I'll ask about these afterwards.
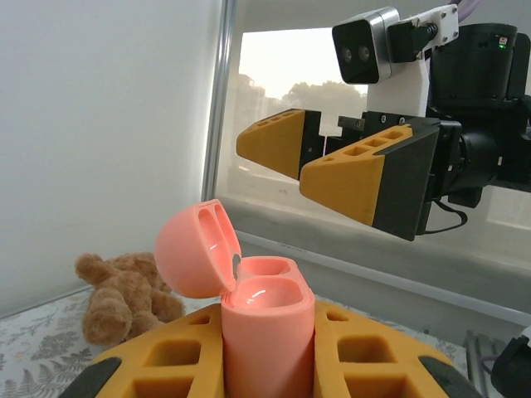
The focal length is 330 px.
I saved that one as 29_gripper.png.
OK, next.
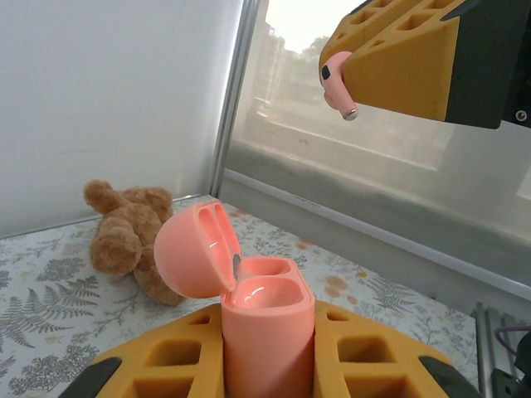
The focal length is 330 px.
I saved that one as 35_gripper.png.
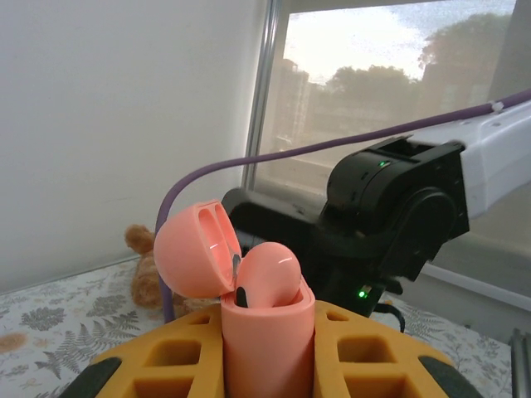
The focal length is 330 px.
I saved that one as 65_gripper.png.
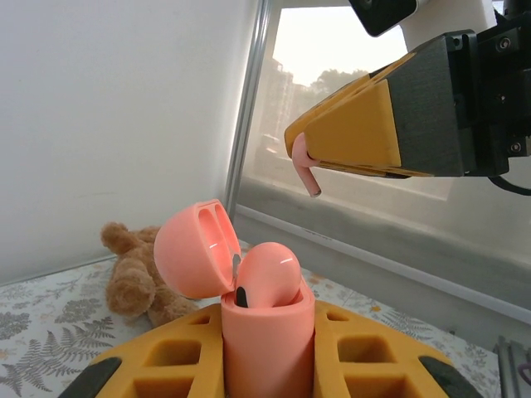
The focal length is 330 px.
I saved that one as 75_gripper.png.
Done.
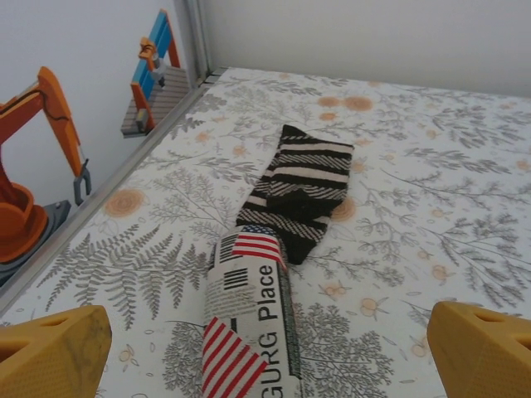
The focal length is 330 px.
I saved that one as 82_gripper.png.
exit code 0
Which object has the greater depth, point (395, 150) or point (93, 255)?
point (395, 150)

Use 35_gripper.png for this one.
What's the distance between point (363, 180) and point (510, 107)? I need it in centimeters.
around 70.4cm

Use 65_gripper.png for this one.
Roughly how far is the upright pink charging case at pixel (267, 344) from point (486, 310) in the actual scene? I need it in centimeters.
around 87.3cm

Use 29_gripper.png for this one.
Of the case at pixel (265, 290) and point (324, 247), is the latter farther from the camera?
yes

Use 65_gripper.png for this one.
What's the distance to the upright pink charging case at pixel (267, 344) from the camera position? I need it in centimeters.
around 6.3cm

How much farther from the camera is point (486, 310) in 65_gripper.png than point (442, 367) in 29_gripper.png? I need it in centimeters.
67.4cm

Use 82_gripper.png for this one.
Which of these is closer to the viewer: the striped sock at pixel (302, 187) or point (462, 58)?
the striped sock at pixel (302, 187)

